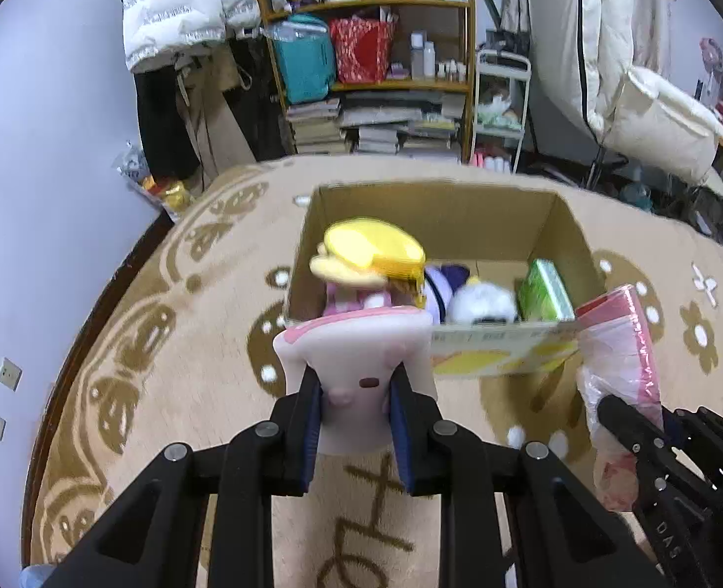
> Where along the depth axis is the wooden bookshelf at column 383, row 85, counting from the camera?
The camera is 88.0 cm from the wooden bookshelf at column 383, row 85.
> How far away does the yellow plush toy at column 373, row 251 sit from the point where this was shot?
That's 20.7 cm.
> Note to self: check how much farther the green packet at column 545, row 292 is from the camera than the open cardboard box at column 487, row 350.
That's about 3.2 cm.
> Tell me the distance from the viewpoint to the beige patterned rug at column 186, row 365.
29.3 cm from the camera.
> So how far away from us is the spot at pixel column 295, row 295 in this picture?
The depth is 21.3 cm.
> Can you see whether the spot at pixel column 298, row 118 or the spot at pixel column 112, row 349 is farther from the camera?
The spot at pixel column 298, row 118, by depth.
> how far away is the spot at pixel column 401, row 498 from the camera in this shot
Maybe 21.2 cm.
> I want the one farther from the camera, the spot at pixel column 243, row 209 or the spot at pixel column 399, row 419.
I think the spot at pixel column 243, row 209.
